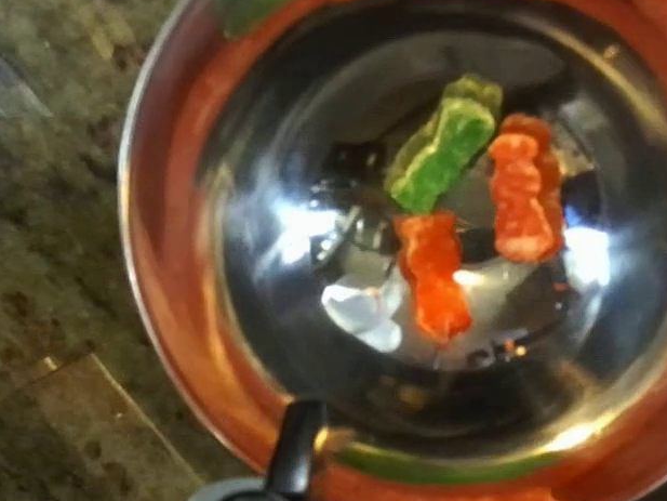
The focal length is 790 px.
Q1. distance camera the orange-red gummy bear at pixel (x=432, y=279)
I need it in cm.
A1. approx. 19.4 cm

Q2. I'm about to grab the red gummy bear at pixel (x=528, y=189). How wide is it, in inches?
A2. approx. 0.6 in

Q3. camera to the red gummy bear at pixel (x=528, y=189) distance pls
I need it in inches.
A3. approx. 7.3 in

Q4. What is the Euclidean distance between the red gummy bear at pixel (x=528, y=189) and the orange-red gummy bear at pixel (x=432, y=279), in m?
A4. approx. 0.031 m

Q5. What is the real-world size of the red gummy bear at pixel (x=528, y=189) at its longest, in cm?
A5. approx. 3.4 cm

